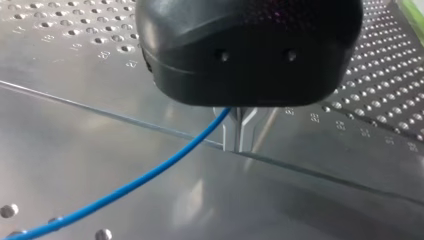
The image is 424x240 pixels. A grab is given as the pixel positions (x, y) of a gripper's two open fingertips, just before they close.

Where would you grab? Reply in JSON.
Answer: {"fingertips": [[138, 160], [168, 199]]}

